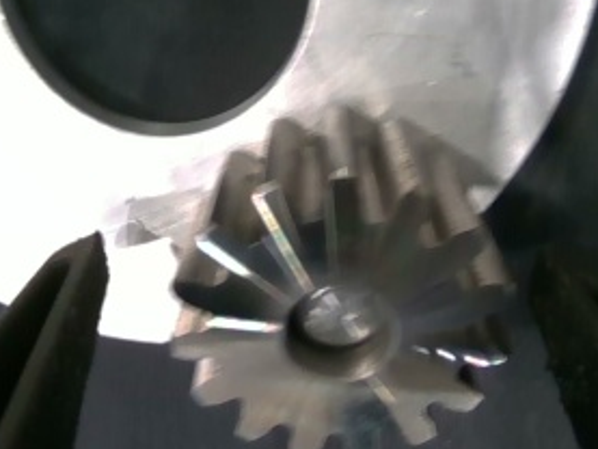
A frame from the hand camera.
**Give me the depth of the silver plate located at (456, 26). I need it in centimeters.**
11.3 cm

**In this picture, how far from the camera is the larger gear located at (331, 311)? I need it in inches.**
4.1 in

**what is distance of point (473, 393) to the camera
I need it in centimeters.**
10.8 cm

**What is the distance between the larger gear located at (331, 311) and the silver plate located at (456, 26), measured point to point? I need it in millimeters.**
49 mm

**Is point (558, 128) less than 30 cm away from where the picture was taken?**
yes

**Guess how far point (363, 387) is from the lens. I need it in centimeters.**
10.7 cm

